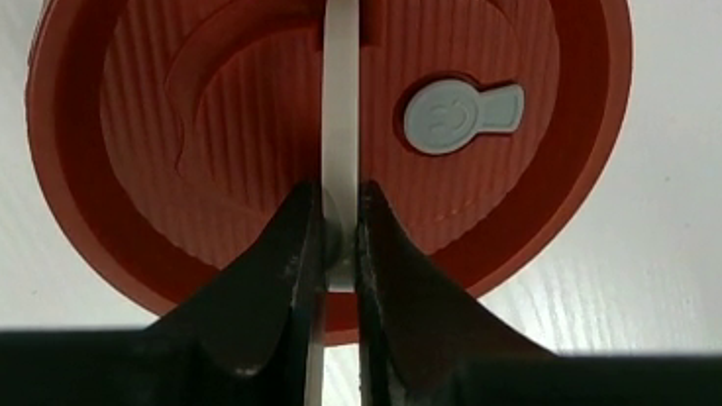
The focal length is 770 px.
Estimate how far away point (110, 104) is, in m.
0.135
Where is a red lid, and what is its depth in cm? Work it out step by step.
Location: (175, 57)
Edge pixels: (32, 61), (628, 28)
Apparent size = sqrt((628 - 32)**2 + (61 - 28)**2) = 597 px
Physical size ~ 10.8 cm
Distance from the camera = focal length * physical size / apparent size = 770 * 10.8 / 597 = 13.9 cm
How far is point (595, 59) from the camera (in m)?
0.150
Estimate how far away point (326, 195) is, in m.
0.129
